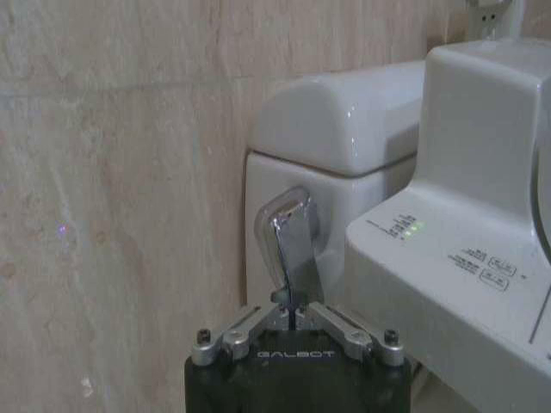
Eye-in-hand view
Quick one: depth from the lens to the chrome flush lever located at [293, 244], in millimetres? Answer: 203 millimetres
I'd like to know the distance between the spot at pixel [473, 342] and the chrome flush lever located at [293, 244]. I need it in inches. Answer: 4.4 inches
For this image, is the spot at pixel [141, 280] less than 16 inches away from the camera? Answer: Yes
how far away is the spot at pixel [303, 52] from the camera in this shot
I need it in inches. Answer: 15.1 inches
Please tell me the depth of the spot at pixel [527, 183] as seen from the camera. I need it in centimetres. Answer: 16.6 centimetres
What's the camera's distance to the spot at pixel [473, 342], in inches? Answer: 5.1 inches
